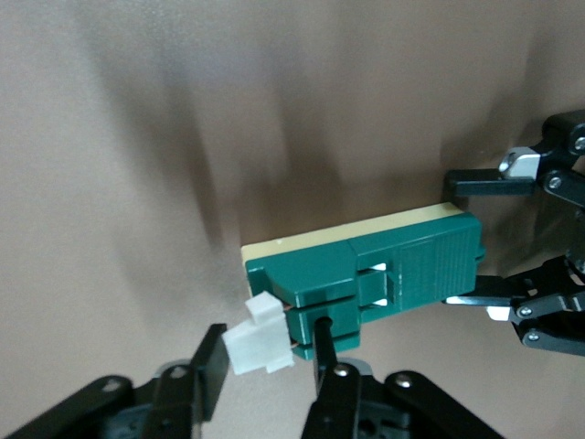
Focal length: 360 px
### distance from camera to the surface at (143,132), in cm? Round it. Answer in JSON.
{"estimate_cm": 15}

### What's the spatial distance between the surface at (162,380) and the surface at (105,222), in cm? Round it. Answer in JSON.
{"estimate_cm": 9}

### What's the additional depth of the surface at (105,222) compared with the surface at (162,380), in cm? Round it. Answer in JSON.
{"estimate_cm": 5}

### In terms of depth, which comes first from the camera: the surface at (262,377) or the surface at (166,275)? Answer in JSON.
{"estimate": "surface at (166,275)"}

### Let me know the depth of the surface at (553,370). (in cm) Round it. Answer in JSON.
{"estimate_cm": 28}

### Is distance camera to the surface at (357,104) smaller than 10 centimetres? Answer in JSON.
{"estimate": false}

### The surface at (262,377) from the surface at (166,275), distance, in cm? Round it. Answer in JSON.
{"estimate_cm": 9}

